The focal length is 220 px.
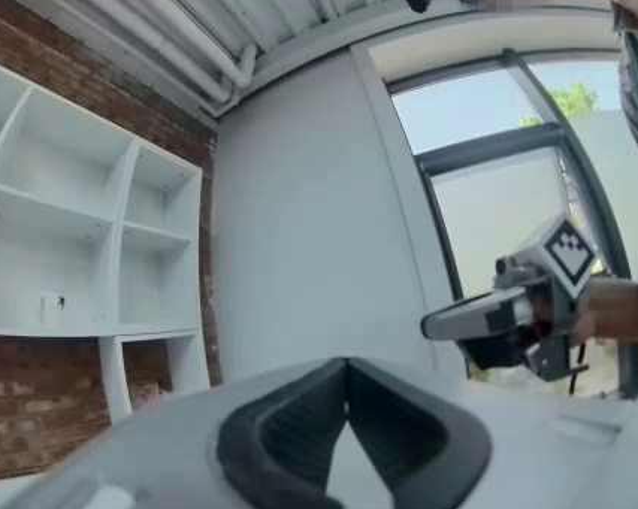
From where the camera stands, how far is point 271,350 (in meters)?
1.007

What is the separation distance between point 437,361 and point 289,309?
25.01 inches

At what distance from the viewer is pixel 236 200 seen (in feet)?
4.087

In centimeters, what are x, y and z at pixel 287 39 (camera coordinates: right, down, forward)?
(-23.9, -143.5, 116.7)

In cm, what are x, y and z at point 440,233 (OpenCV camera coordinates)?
(60.4, -10.3, 103.9)

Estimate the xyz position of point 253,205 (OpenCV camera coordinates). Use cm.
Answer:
(-35.3, -26.2, 118.2)

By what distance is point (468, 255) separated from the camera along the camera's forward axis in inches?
39.58

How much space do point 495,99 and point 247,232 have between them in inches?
65.64

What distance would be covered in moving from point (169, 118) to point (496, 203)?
1.905m

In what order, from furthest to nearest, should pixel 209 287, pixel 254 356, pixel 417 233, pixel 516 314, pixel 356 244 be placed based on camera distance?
pixel 209 287 > pixel 254 356 > pixel 356 244 > pixel 417 233 > pixel 516 314

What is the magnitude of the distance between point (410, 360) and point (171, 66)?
71.01 inches

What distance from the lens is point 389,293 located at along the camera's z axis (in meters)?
0.822

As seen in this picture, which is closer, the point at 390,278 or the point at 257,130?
the point at 390,278

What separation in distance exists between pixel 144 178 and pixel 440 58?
1785mm

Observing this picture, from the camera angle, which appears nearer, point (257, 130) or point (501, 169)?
point (501, 169)

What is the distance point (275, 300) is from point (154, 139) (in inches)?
42.53

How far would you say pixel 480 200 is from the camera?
100.0 cm

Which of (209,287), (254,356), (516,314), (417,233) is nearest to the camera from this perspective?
(516,314)

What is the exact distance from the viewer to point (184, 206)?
0.883 meters

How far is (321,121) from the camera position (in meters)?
1.085

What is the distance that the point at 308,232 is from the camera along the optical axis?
1011mm

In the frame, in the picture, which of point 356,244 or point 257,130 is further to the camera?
point 257,130

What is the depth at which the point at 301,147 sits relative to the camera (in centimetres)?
111.1
